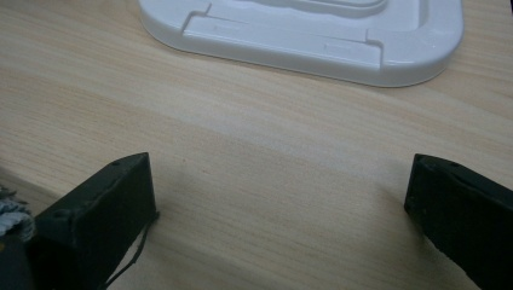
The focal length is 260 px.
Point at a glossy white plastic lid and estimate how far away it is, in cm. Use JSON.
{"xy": [374, 42], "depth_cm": 12.1}
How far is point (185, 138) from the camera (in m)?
0.111
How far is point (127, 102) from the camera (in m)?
0.120
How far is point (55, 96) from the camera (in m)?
0.122
